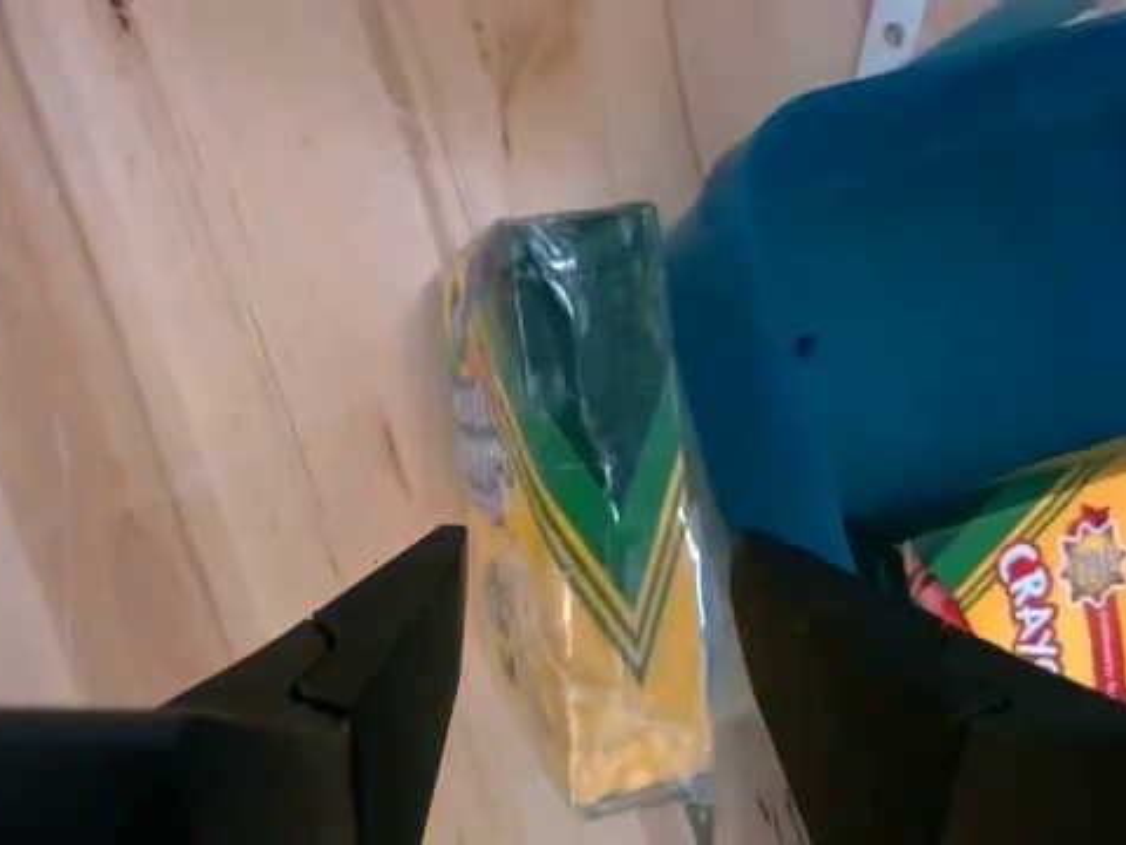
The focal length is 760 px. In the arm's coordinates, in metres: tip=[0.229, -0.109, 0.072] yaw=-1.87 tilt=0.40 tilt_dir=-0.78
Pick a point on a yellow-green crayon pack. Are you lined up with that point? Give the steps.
Yellow-green crayon pack: at (575, 541)
Where the gripper would land: (574, 538)
Error right in the image ~ 0.000 m
Error up in the image ~ 0.000 m
Image right, in the arm's axes = (cos(yaw), sin(yaw)) = (cos(-1.87), sin(-1.87)) = (-0.295, -0.956)
Image up, in the arm's axes = (-sin(yaw), cos(yaw)) = (0.956, -0.295)
Move = error right * image right + error up * image up = 0.000 * (-0.295, -0.956) + 0.000 * (0.956, -0.295) = (0.000, 0.000) m
New position = tip + move = (0.229, -0.109) + (0.000, 0.000) = (0.229, -0.109) m
Distance to move = sqrt(0.000**2 + 0.000**2) = 0.000 m
Lined up (within 0.02 m)? 0.000 < 0.02, so yes
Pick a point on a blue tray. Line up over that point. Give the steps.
Blue tray: at (951, 280)
Where the gripper would land: (574, 538)
Error right in the image ~ 0.128 m
Error up in the image ~ 0.059 m
Image right, in the arm's axes = (cos(yaw), sin(yaw)) = (cos(-1.87), sin(-1.87)) = (-0.295, -0.956)
Image up, in the arm's axes = (-sin(yaw), cos(yaw)) = (0.956, -0.295)
Move = error right * image right + error up * image up = 0.128 * (-0.295, -0.956) + 0.059 * (0.956, -0.295) = (0.019, -0.140) m
New position = tip + move = (0.229, -0.109) + (0.019, -0.140) = (0.248, -0.249) m
Distance to move = sqrt(0.019**2 + (-0.140)**2) = 0.141 m
Lined up to begin with (within 0.02 m)? 0.141 >= 0.02, so no
